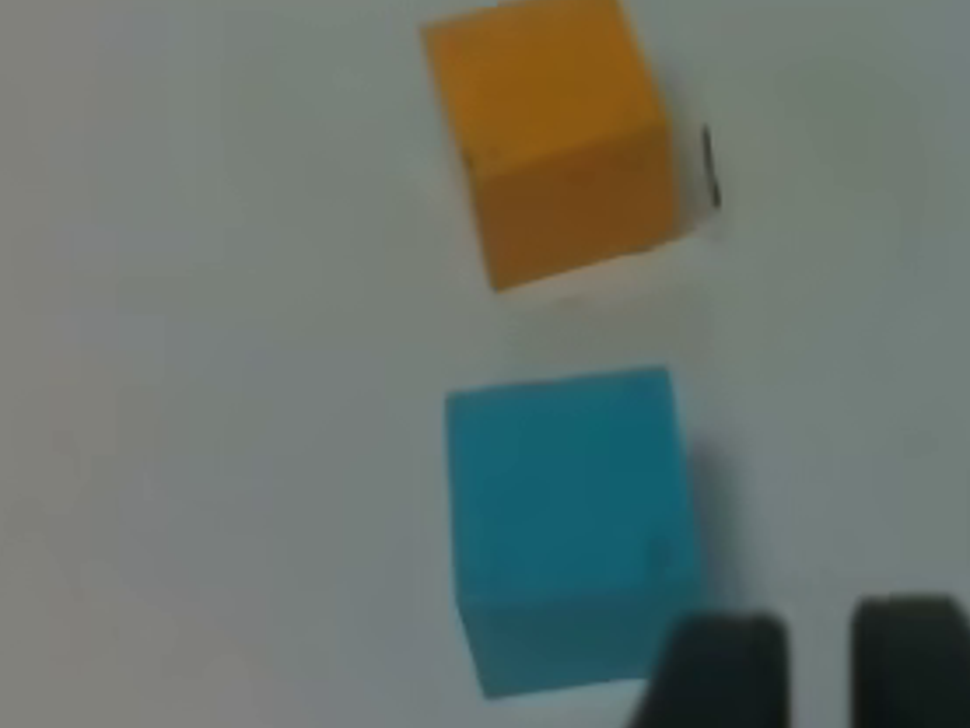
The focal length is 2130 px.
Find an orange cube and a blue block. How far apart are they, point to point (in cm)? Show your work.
Orange cube: at (548, 85), depth ≈ 40.6 cm
Blue block: at (569, 474), depth ≈ 35.7 cm
Difference across the image ≈ 6.8 cm
Depth difference = 40.6 - 35.7 = 4.9 cm
Straight-line distance = sqrt(difference across the image^2 + depth difference^2) = sqrt(6.8^2 + 4.9^2) = 8.4 cm
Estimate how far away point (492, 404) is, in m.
0.365
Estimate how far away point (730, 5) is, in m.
0.471
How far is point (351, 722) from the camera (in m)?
0.369
